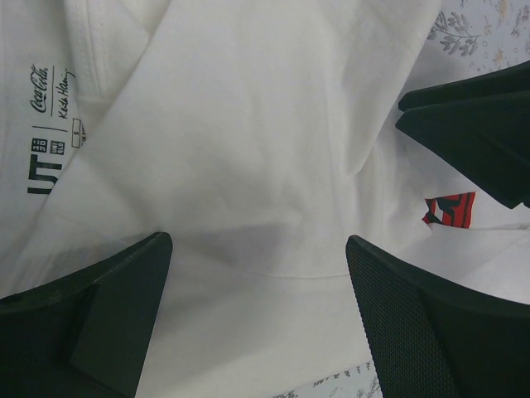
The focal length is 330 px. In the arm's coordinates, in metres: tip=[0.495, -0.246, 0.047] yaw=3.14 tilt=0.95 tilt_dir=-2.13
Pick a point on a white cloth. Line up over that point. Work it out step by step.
White cloth: at (230, 143)
Going straight down, the gripper lands at: (231, 233)
Error right in the image ≈ -0.003 m
Error up in the image ≈ 0.045 m
Image right, in the arm's axes = (cos(yaw), sin(yaw)) = (cos(3.14), sin(3.14)) = (-1.000, 0.002)
Image up, in the arm's axes = (-sin(yaw), cos(yaw)) = (-0.002, -1.000)
Move = error right × image right + error up × image up = -0.003 × (-1.000, 0.002) + 0.045 × (-0.002, -1.000) = (0.003, -0.045) m
Target = tip + move = (0.495, -0.246) + (0.003, -0.045) = (0.498, -0.291) m
Distance to move = √(0.003² + (-0.045)²) = 0.045 m
Lined up before moving (within 0.02 m)? 0.045 ≥ 0.02, so no
